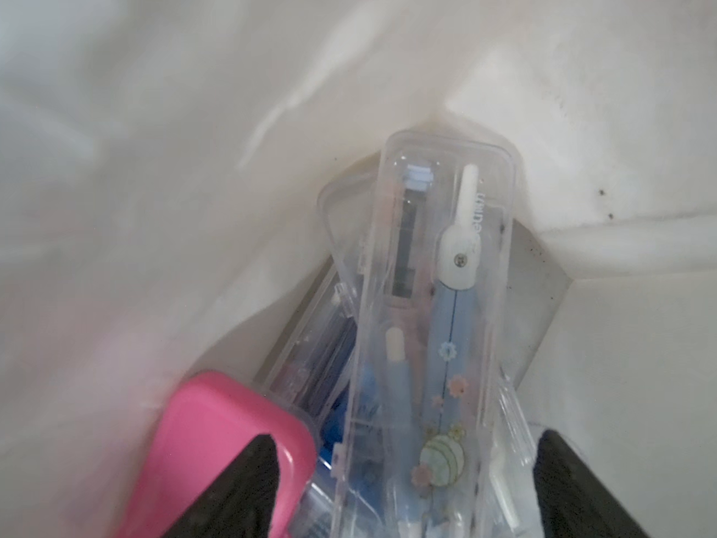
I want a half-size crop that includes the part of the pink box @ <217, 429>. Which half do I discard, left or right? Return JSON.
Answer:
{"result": "right"}
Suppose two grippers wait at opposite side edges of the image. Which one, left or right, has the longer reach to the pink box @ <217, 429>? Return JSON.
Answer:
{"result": "right"}
